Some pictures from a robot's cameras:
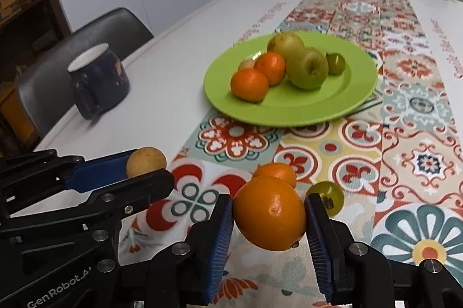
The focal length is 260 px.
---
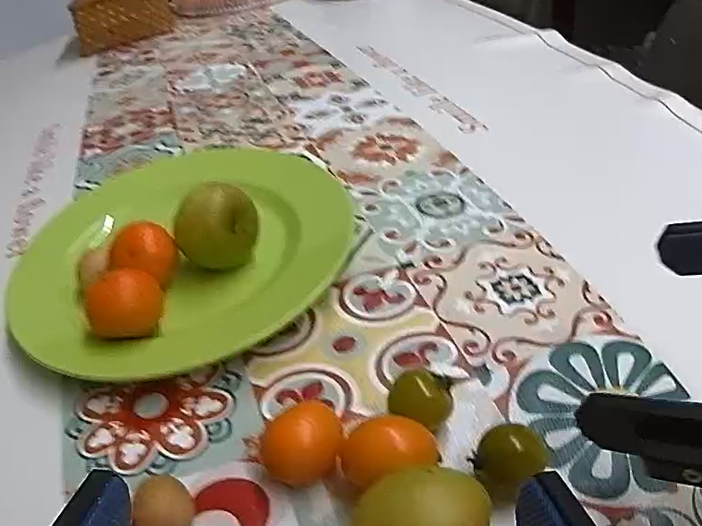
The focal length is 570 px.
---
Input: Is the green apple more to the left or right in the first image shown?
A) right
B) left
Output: A
